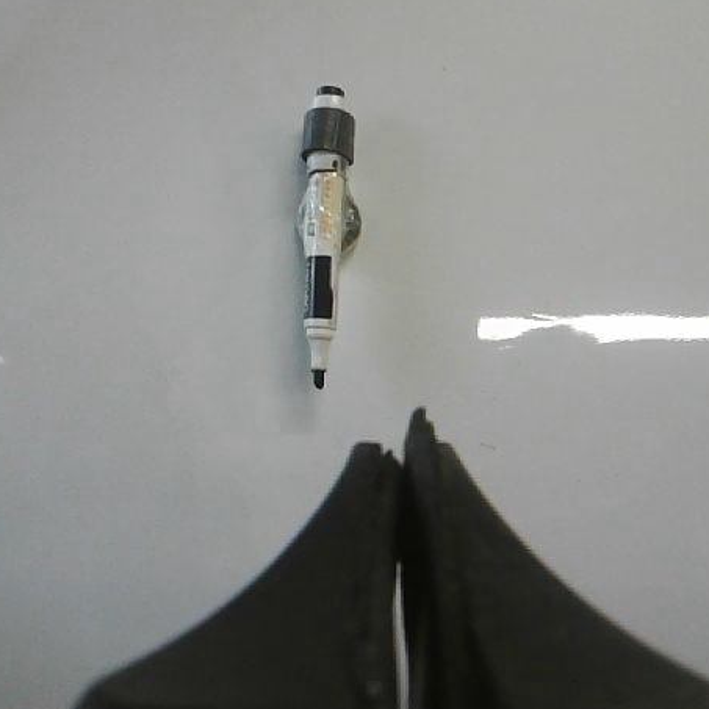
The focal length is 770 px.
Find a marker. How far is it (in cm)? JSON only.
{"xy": [324, 240], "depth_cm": 34.2}
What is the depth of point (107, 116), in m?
0.383
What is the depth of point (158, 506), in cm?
35.8
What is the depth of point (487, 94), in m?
0.380
